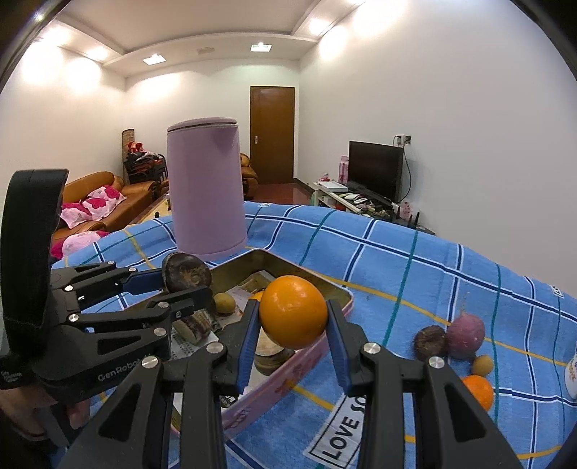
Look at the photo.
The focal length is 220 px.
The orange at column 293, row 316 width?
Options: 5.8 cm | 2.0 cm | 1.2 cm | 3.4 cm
3.4 cm
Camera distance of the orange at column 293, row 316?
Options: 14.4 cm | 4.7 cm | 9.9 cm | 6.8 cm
9.9 cm
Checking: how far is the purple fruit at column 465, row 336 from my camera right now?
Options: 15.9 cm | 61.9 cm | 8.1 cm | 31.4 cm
15.9 cm
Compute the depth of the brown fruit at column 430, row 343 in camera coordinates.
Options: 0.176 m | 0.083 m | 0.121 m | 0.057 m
0.176 m
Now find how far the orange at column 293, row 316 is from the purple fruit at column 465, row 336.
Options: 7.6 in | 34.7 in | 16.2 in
7.6 in
